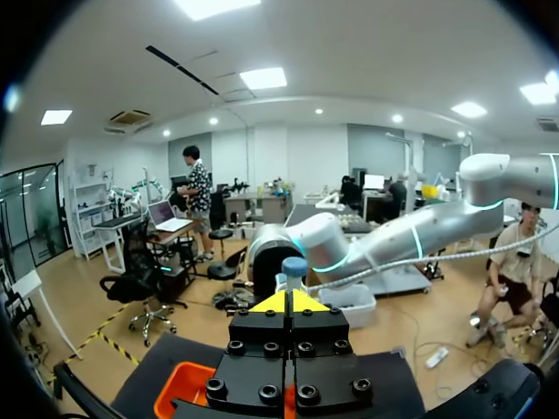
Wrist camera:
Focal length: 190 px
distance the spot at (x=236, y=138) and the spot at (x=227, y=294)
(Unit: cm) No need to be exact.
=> ~424 centimeters.
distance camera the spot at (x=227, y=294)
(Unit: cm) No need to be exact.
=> ~185 centimeters.
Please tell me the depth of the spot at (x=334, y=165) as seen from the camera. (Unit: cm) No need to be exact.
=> ~476 centimeters.
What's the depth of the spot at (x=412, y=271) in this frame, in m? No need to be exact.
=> ~1.80 meters.
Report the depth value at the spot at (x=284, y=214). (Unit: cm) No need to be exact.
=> ~367 centimeters.
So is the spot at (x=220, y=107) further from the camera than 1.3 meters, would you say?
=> Yes.
